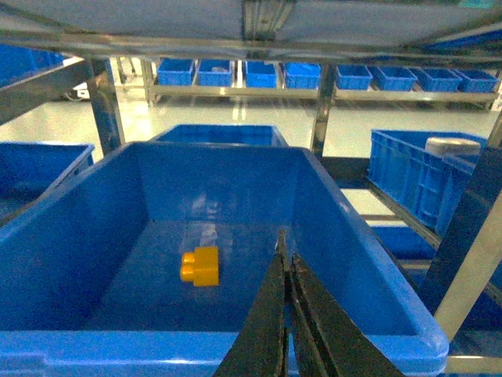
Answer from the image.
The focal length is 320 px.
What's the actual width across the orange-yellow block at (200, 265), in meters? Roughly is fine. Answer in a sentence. The orange-yellow block at (200, 265) has a width of 0.06 meters.
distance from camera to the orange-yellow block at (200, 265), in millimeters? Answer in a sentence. The distance from the camera to the orange-yellow block at (200, 265) is 486 millimeters.
